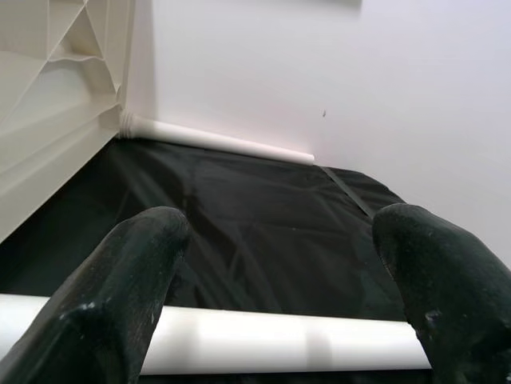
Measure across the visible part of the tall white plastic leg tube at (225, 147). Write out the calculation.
Actual size ≈ 30.4 cm
Edge pixels: (121, 123), (283, 161)
Apparent size = √((283 − 121)² + (161 − 123)²) = 166 px
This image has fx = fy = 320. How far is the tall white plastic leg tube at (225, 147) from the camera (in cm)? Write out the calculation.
Depth = focal length × actual size ÷ apparent size = 320 × 30.4 ÷ 166 = 58.6 cm
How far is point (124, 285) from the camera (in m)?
0.061
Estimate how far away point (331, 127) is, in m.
0.647
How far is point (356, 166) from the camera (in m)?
0.678
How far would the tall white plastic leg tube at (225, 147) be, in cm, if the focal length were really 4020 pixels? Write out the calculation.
Depth = focal length × actual size ÷ apparent size = 4020 × 30.4 ÷ 166 = 736.2 cm
